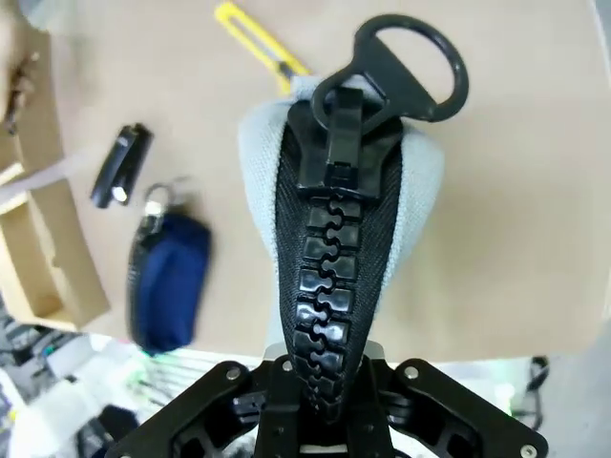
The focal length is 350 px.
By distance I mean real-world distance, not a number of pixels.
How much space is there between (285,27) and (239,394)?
332 millimetres

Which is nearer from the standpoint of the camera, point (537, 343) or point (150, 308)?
point (537, 343)

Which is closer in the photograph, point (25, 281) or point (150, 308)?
point (150, 308)

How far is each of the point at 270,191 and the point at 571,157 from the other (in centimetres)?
31.6

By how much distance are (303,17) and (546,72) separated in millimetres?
241

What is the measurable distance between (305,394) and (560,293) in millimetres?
345

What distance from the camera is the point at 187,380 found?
758 millimetres

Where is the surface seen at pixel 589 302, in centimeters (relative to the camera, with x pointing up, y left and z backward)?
(-7.4, -31.4, -28.9)

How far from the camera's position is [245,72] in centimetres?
33.5

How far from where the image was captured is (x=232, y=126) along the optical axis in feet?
1.182

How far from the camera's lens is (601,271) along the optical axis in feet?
0.901

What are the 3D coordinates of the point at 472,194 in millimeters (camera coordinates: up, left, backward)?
(40, -158, -303)

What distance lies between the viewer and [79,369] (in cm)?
67.9

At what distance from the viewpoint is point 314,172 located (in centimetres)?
8.7

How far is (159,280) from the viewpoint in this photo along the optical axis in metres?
0.369

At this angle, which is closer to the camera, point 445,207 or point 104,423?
point 445,207

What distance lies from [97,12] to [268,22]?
0.968 ft

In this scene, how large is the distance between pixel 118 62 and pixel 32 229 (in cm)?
41.1

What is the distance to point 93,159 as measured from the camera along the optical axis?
44.7cm

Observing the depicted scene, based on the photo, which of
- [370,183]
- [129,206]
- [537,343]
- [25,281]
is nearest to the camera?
[370,183]

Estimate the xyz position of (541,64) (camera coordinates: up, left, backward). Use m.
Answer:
(0.158, -0.217, -0.239)

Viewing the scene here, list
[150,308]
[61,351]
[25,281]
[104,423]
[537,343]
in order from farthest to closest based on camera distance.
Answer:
[61,351], [104,423], [25,281], [150,308], [537,343]

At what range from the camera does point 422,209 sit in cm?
9.4
